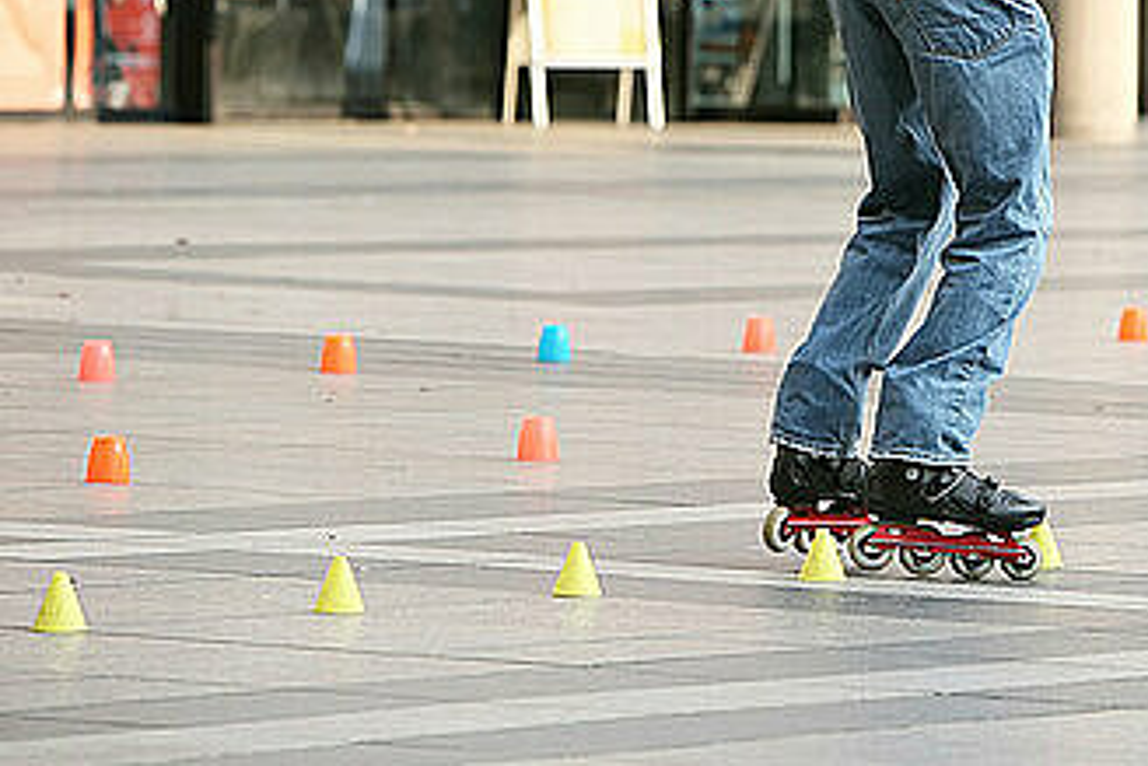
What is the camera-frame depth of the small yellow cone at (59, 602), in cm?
1262.6
